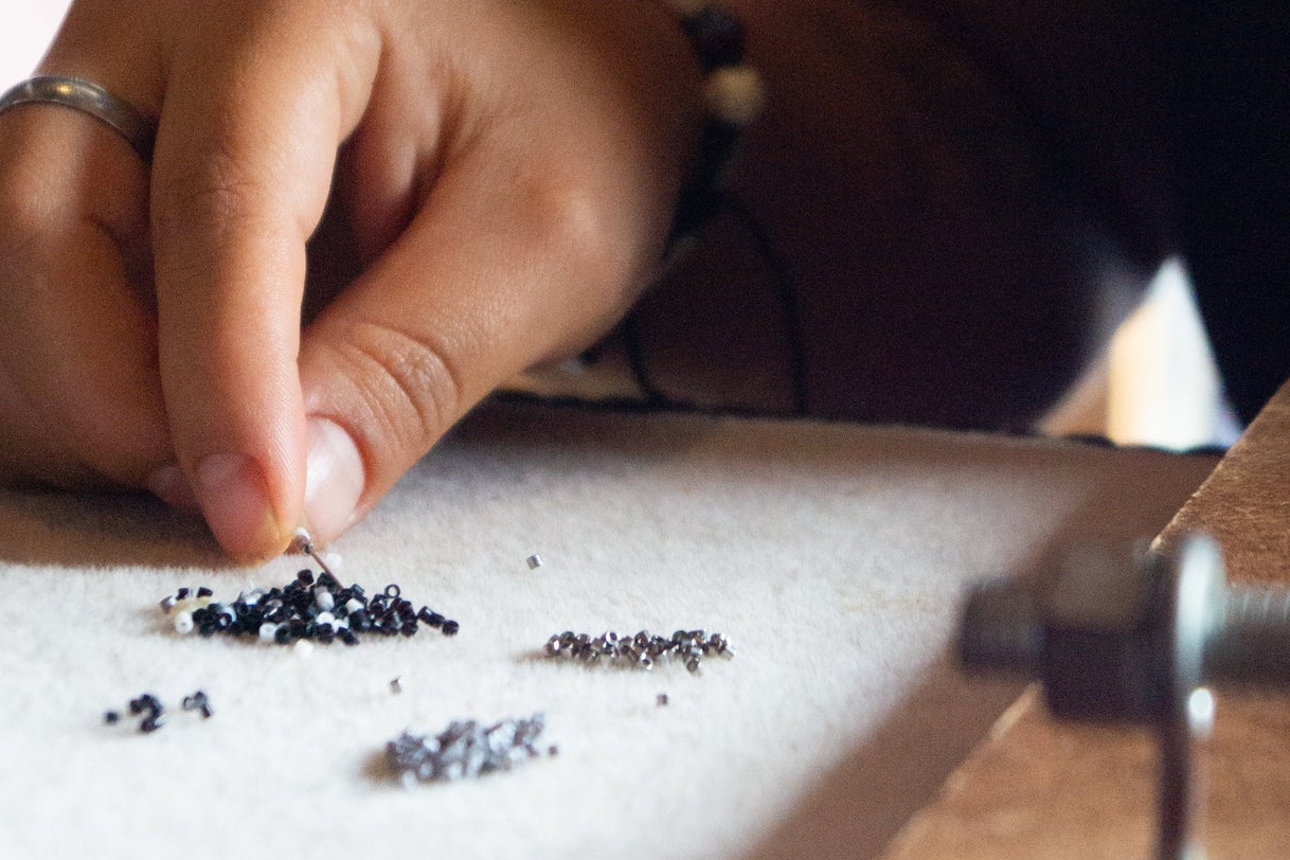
farthest of the beaded bracelet and the silver ring seen at <85, 106> - The beaded bracelet
farthest of the point at <50, 728> and the point at <1174, 792> - The point at <50, 728>
farthest of the point at <1117, 782> and the point at <664, 572> - The point at <664, 572>
measured distance the silver ring seen at <85, 106> to the point at <664, 572> - 10.5 centimeters
Distance (the point at <1117, 782>, the beaded bracelet seen at <700, 30>) - 19.1 centimeters
3D dist the point at <50, 728> to the point at <1174, 792> - 11.9 centimeters
